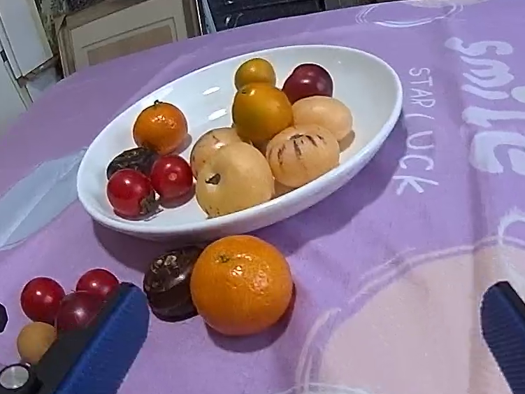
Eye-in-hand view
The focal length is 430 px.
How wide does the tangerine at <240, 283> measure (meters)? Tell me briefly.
Around 0.046 m across.

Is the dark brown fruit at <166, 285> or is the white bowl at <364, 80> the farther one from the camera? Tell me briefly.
the white bowl

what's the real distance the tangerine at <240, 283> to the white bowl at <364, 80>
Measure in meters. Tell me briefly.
Best guess: 0.214 m.

